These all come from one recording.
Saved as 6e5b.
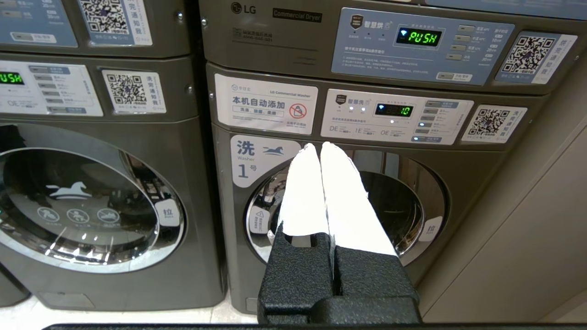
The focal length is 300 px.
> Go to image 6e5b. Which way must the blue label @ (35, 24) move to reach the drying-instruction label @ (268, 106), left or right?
Right
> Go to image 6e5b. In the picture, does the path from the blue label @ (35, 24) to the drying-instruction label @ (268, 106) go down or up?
Down
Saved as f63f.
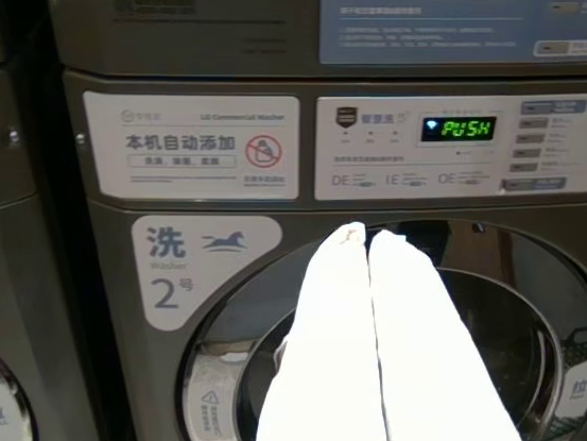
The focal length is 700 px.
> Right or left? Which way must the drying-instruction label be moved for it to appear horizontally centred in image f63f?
Right
